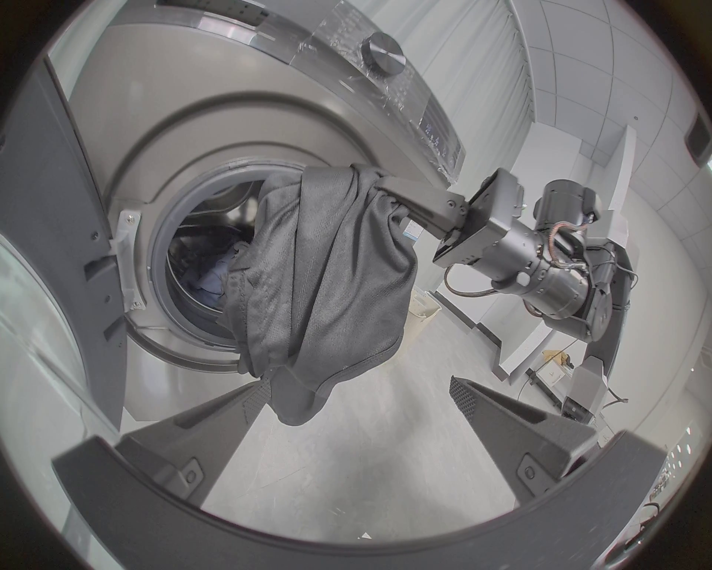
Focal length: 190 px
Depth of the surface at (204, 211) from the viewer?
37.0 cm, roughly.
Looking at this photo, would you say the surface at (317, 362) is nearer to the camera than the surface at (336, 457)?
Yes
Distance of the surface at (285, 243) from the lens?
13.9 cm.
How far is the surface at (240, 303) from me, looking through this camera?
Close to 13.8 cm.
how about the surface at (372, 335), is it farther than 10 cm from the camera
Yes
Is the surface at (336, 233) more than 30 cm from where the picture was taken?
No
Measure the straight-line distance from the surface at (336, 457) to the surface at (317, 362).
About 55.0 cm, straight-line.
